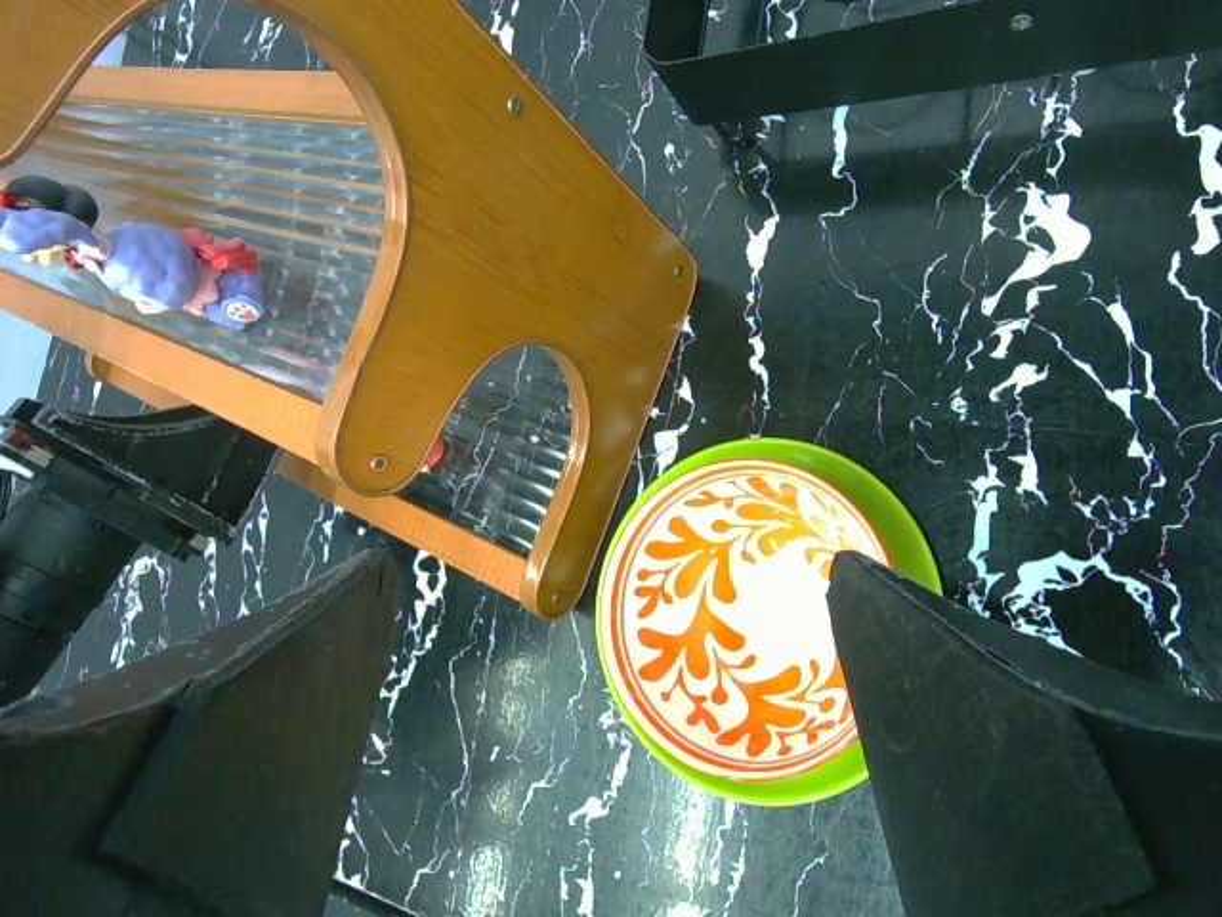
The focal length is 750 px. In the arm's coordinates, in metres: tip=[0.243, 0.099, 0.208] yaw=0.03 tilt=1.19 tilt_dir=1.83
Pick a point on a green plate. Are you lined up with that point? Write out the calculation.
Green plate: pixel (837, 774)
Spot straight below the gripper: (844, 617)
Offset right in the image ≈ -0.001 m
Offset up in the image ≈ -0.059 m
Image right, in the arm's axes = (cos(yaw), sin(yaw)) = (cos(0.03), sin(0.03)) = (1.000, 0.030)
Image up, in the arm's axes = (-sin(yaw), cos(yaw)) = (-0.030, 1.000)
Move = offset right · image right + offset up · image up = -0.001 · (1.000, 0.030) + (-0.059) · (-0.030, 1.000) = (0.001, -0.059) m
Goal = tip + move = (0.243, 0.099) + (0.001, -0.059) = (0.244, 0.040) m
Distance to move = √(0.001² + (-0.059)²) = 0.059 m
Lined up (within 0.02 m)? 0.059 ≥ 0.02, so no
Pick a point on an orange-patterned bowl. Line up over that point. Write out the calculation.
Orange-patterned bowl: pixel (715, 629)
Spot straight below the gripper: (844, 617)
Offset right in the image ≈ -0.049 m
Offset up in the image ≈ -0.005 m
Image right, in the arm's axes = (cos(yaw), sin(yaw)) = (cos(0.03), sin(0.03)) = (1.000, 0.030)
Image up, in the arm's axes = (-sin(yaw), cos(yaw)) = (-0.030, 1.000)
Move = offset right · image right + offset up · image up = -0.049 · (1.000, 0.030) + (-0.005) · (-0.030, 1.000) = (-0.049, -0.006) m
Goal = tip + move = (0.243, 0.099) + (-0.049, -0.006) = (0.194, 0.093) m
Distance to move = √((-0.049)² + (-0.006)²) = 0.049 m
Lined up already (within 0.02 m)? 0.049 ≥ 0.02, so no
